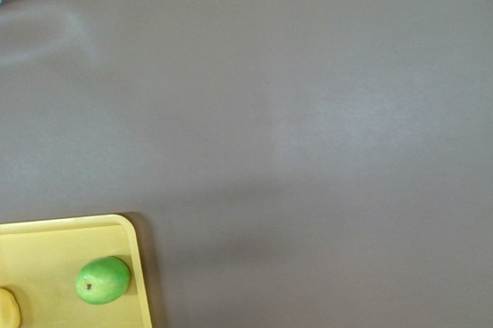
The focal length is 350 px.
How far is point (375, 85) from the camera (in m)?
0.556
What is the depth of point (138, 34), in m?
0.559
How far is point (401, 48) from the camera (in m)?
0.544
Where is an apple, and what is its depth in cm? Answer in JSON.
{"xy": [102, 281], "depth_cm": 56.7}
